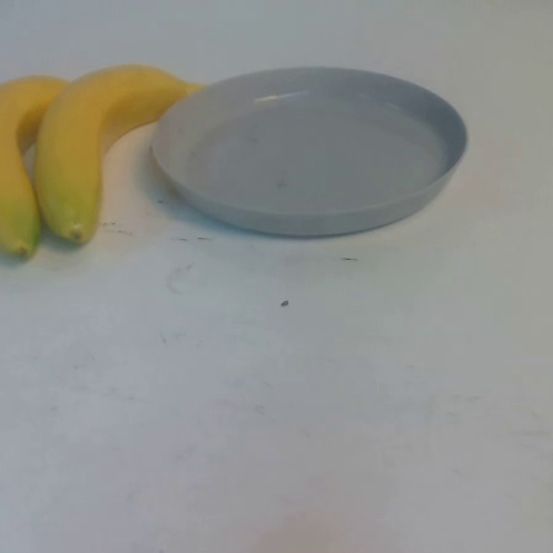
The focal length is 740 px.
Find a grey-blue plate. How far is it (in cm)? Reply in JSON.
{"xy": [297, 150], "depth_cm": 46.4}
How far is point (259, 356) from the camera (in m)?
0.334
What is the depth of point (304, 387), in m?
0.320
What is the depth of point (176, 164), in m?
0.443
